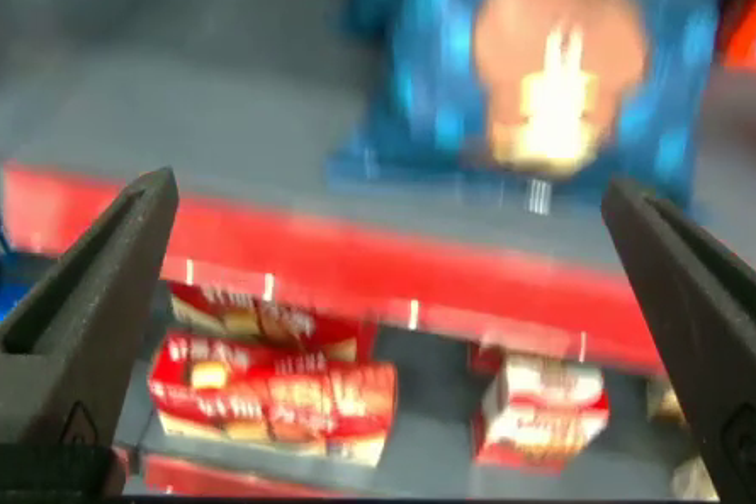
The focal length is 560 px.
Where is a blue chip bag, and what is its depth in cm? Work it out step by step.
Location: (554, 19)
Edges: (391, 17), (708, 65)
Size in pixels = sqrt((708 - 391)^2 + (65 - 17)^2) = 321 px
Real size ≈ 16.3 cm
Distance from the camera = focal length * real size / size in pixels = 560 * 16.3 / 321 = 28.4 cm
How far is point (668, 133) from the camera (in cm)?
28.8
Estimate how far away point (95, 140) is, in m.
0.311
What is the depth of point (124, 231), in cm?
10.6
